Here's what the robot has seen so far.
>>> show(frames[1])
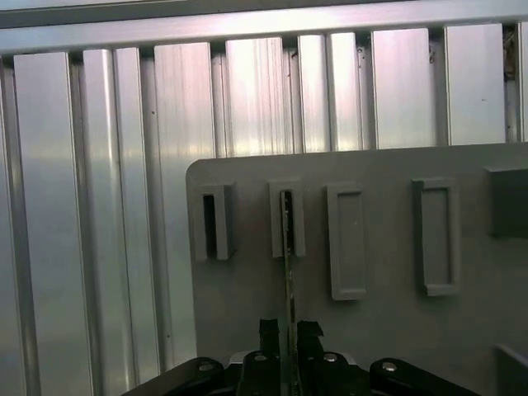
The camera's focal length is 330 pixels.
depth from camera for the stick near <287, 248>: From the lens, the stick near <287, 248> is about 0.155 metres away.
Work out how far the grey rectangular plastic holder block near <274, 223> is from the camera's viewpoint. The distance from the camera to the grey rectangular plastic holder block near <274, 223> comes out to 0.156 metres.
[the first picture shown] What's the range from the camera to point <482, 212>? The camera depth at point <482, 212> is 0.171 metres.
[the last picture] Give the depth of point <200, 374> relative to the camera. The z-distance from the camera to point <200, 374> is 0.097 metres.
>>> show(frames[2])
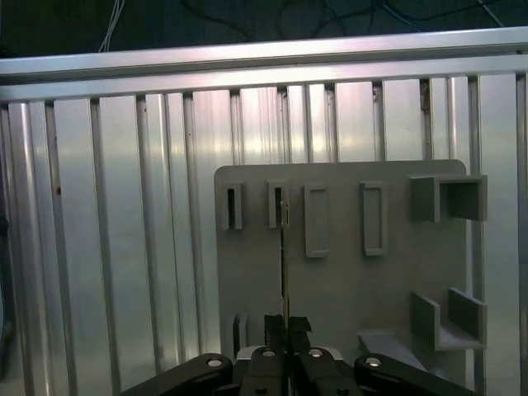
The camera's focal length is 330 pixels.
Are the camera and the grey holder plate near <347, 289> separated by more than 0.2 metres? yes
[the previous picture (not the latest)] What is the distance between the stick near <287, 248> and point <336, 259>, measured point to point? Between the stick near <287, 248> and point <336, 259>, the distance is 0.027 metres.
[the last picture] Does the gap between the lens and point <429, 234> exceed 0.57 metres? no
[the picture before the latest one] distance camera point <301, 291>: The camera sees point <301, 291> at a depth of 0.175 metres.
